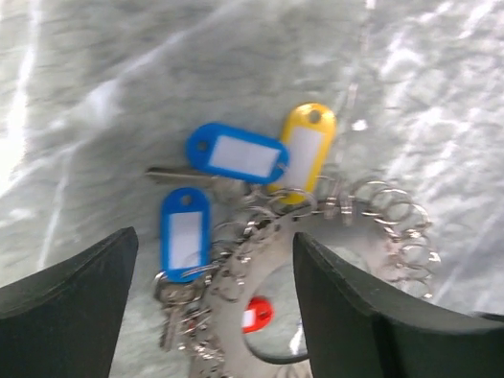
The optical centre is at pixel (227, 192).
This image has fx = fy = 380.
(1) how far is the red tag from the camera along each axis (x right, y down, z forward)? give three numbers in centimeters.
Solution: [1.8, 6.8, 21.3]
